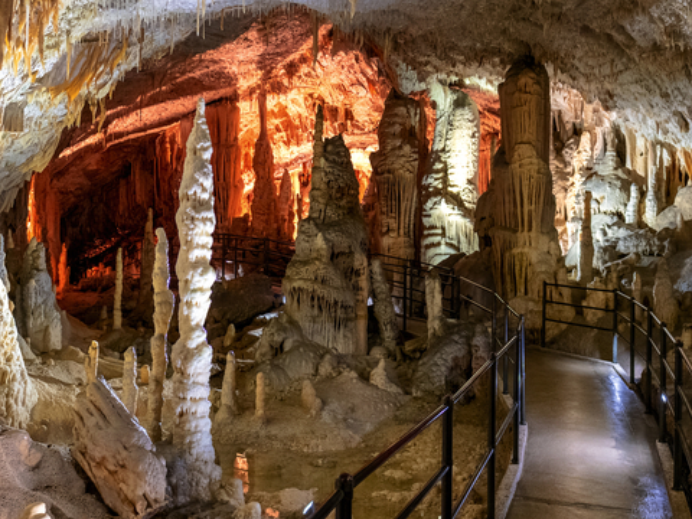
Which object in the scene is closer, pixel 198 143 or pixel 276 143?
pixel 198 143

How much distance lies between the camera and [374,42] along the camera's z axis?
610 inches

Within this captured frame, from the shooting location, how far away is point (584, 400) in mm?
6890

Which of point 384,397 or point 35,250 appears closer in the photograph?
point 384,397

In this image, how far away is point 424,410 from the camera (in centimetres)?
966

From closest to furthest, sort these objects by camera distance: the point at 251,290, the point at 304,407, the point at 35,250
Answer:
the point at 304,407
the point at 35,250
the point at 251,290

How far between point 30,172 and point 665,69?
38.5ft

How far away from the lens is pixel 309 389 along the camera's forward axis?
9.33 meters

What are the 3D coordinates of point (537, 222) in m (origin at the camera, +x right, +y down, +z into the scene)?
(3.54, -0.69, 13.39)

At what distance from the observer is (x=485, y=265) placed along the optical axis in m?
14.2

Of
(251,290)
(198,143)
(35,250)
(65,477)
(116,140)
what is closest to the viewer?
(65,477)

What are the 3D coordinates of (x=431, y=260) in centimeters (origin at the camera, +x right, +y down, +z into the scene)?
(204, 1, 1713)

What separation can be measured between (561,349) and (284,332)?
436cm

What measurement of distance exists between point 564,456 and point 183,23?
8.37 meters

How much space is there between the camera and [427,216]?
57.0 feet

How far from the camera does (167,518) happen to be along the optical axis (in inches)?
221

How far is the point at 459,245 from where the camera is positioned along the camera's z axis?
17.2 m

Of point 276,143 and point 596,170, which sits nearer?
point 596,170

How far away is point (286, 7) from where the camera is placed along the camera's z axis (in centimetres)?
1266

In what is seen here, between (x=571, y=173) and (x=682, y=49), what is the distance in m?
7.22

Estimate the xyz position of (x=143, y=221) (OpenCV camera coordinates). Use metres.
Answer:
(-7.39, -1.39, 25.60)

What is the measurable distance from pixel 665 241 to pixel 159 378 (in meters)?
11.4

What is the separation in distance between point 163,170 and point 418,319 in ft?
43.1
